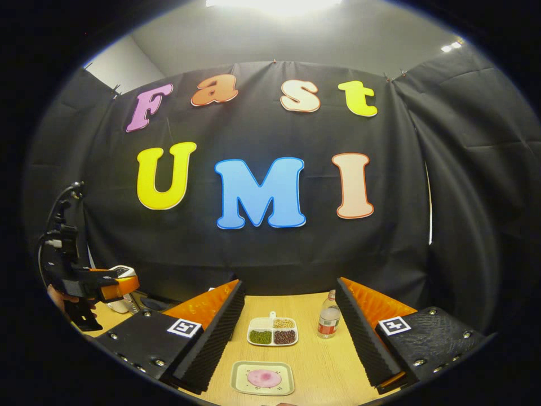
1. Estimate the distance between the camera and the point at column 278, row 128. [millimetres] Answer in a sentence.
Measured from the camera, the point at column 278, row 128 is 684 mm away.
2. Estimate the distance between the camera and the point at column 165, row 288. [millimetres] Answer in a sentence.
Measured from the camera, the point at column 165, row 288 is 654 mm away.
3. Estimate the distance between the camera and the point at column 424, row 184. [millimetres] Answer in a sentence.
Measured from the camera, the point at column 424, row 184 is 604 mm away.
4. Estimate the distance between the camera and the point at column 169, row 129. [millimetres] Answer in a sentence.
Measured from the camera, the point at column 169, row 129 is 681 mm away.
5. Estimate the distance between the camera and the point at column 285, row 111. [millimetres] Answer in a sentence.
Measured from the camera, the point at column 285, row 111 is 686 mm away.
